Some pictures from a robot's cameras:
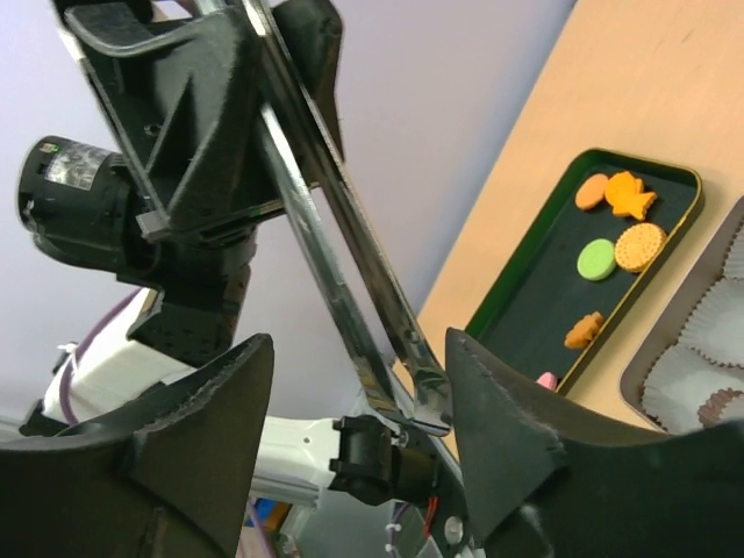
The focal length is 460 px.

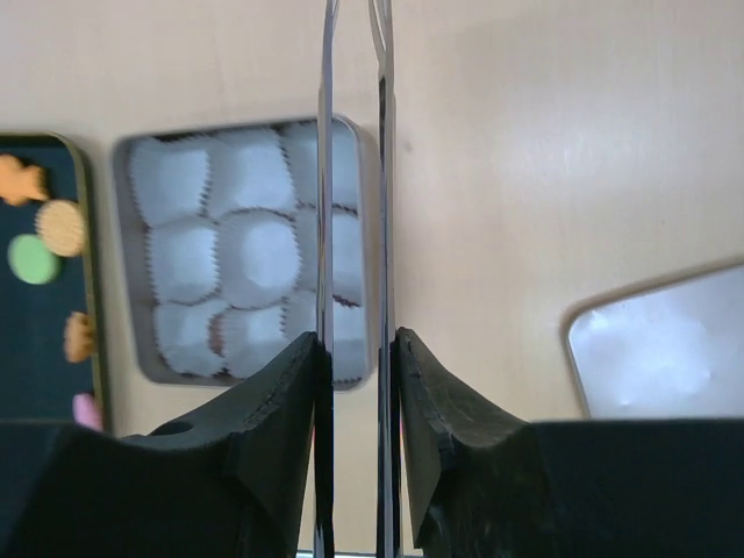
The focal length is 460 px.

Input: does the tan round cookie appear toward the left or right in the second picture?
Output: Left
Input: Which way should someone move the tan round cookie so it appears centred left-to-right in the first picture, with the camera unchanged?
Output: Left
